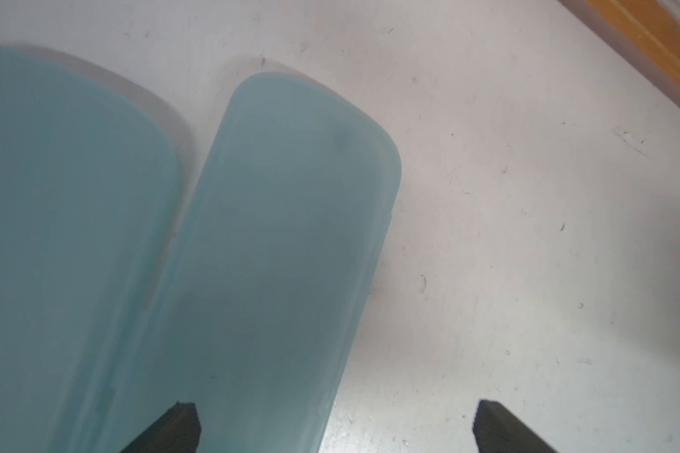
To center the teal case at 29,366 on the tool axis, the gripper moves 10.0 centimeters left and 0.8 centimeters up.
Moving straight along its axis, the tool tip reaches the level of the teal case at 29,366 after 0.9 centimeters.
